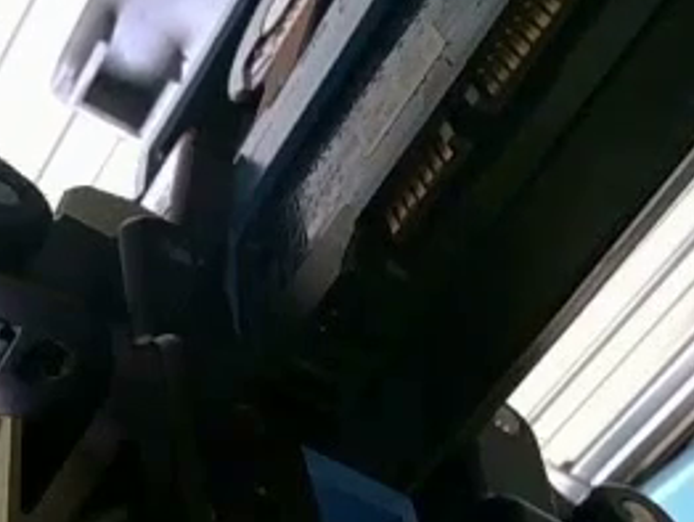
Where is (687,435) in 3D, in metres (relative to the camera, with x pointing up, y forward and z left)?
(-0.098, 0.604, -0.189)

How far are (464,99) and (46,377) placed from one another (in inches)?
2.03

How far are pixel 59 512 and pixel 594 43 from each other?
6.7 cm

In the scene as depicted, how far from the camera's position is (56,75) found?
0.459 m

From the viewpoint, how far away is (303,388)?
11.4 centimetres

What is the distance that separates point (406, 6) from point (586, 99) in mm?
33

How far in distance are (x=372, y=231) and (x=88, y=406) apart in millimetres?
35

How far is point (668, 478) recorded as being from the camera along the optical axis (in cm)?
57.0

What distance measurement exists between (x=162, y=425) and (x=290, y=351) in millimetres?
26

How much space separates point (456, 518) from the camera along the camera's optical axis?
11.3 centimetres

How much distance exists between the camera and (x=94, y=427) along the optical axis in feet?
0.334

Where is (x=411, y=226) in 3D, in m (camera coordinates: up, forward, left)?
(0.004, 0.110, -0.006)

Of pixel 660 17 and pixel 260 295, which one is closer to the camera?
pixel 660 17

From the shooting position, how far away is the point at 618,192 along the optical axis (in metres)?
0.105

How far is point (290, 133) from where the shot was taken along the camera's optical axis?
137mm

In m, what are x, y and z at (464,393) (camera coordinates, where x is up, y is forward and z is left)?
(-0.014, 0.113, -0.012)

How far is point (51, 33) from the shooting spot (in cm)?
45.8

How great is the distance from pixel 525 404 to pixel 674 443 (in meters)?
0.093

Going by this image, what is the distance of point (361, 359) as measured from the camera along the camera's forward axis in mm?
113
